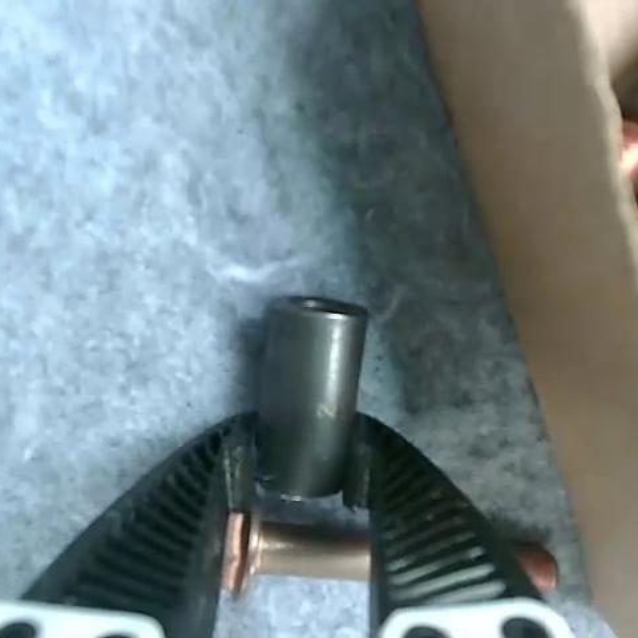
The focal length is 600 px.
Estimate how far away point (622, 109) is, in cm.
10.3
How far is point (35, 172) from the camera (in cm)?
10.6
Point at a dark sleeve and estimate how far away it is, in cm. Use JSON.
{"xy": [313, 371], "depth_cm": 10.2}
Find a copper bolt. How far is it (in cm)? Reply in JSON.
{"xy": [315, 548], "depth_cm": 11.9}
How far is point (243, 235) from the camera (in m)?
0.11
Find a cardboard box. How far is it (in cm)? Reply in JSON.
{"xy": [540, 266], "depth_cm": 9.7}
